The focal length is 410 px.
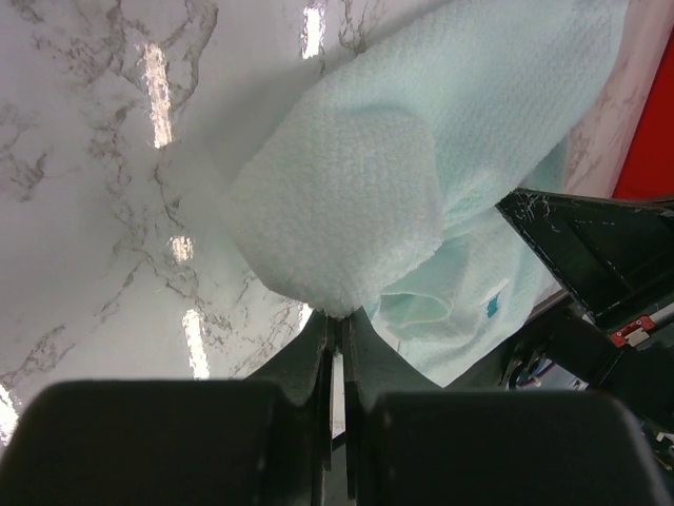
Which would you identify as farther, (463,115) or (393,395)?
(463,115)

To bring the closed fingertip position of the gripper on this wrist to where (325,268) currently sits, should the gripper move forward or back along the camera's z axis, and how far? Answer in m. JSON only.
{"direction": "back", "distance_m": 0.022}

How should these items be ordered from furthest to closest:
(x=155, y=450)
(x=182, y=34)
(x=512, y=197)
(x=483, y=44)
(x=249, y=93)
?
1. (x=512, y=197)
2. (x=483, y=44)
3. (x=249, y=93)
4. (x=182, y=34)
5. (x=155, y=450)

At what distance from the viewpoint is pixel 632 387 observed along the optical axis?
0.410 metres

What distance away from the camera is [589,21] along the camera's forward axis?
211 millimetres

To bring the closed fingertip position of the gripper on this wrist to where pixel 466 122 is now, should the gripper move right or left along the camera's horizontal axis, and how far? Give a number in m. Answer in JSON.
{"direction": "right", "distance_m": 0.060}

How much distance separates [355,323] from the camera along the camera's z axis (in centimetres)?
11.7

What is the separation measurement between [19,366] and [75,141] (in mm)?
77

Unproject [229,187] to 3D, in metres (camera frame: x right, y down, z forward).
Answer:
(-0.042, -0.025, 0.152)

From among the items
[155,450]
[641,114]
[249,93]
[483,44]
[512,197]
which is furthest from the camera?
[641,114]

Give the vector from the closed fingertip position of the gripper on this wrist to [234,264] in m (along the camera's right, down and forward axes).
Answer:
(-0.043, -0.015, 0.020)

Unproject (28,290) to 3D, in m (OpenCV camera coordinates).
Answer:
(-0.096, 0.011, 0.125)

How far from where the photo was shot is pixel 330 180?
5.34 inches

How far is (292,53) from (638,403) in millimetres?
457

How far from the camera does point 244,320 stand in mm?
187

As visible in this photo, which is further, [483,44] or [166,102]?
[483,44]

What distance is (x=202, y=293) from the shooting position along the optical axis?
166 mm

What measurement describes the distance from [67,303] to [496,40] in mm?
206

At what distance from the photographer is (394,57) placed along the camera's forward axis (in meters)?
0.159

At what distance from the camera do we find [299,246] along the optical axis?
129 millimetres

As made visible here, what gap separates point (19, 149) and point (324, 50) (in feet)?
0.333

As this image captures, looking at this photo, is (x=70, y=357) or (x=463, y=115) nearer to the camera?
(x=70, y=357)

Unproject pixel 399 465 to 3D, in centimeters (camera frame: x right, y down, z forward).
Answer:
(0.4, 1.6, 3.0)

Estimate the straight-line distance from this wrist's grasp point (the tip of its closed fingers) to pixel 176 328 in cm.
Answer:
6.8

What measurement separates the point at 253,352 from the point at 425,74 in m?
0.149

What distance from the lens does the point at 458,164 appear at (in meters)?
0.199

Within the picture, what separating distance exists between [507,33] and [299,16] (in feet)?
0.355
